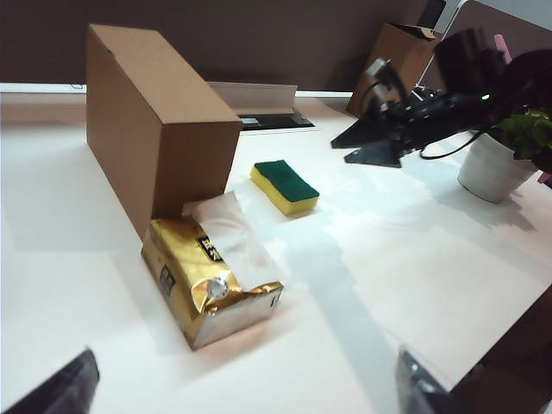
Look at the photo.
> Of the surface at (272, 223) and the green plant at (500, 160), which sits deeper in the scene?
The green plant at (500, 160)
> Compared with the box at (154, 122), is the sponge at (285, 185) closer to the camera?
No
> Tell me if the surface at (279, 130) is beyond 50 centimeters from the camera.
Yes
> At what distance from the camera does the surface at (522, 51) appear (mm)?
Approx. 1617 millimeters
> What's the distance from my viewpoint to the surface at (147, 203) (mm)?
Approx. 435 millimeters
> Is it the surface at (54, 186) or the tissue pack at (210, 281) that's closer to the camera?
The tissue pack at (210, 281)
